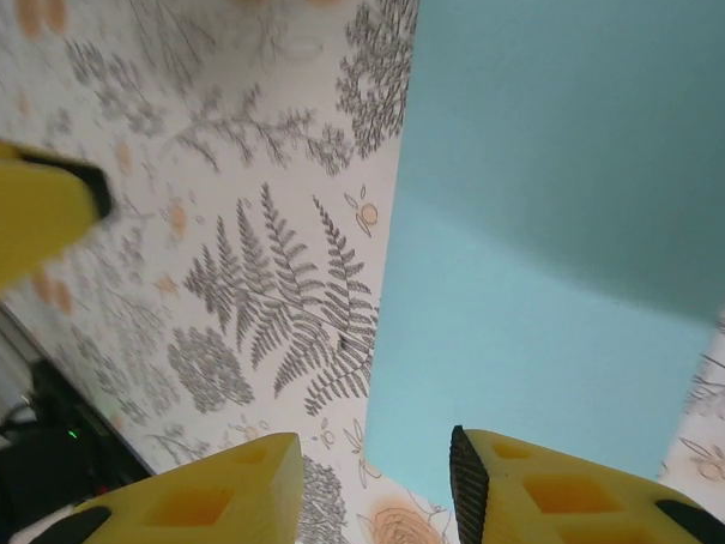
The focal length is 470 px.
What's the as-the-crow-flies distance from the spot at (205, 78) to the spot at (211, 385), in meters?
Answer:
That's roughly 0.16 m.
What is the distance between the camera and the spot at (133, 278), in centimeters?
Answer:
Around 29 cm.
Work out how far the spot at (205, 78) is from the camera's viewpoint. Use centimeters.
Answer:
21 cm.
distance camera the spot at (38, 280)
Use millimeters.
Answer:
Somewhere near 394 mm.
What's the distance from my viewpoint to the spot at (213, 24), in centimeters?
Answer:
20 cm or so.
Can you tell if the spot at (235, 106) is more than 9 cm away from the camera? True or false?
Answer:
true
